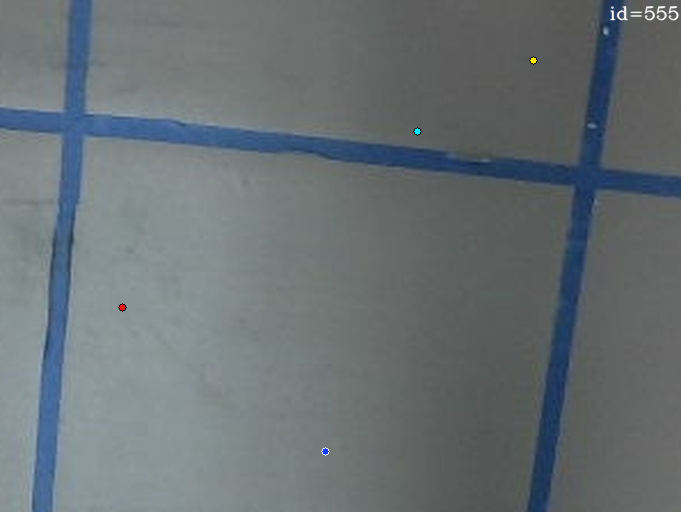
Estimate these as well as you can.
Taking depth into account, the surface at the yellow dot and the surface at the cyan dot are 62mm apart.
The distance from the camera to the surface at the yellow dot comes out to 494mm.
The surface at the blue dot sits 520mm from the camera.
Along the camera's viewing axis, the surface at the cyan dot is 496mm out.
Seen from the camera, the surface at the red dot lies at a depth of 501mm.
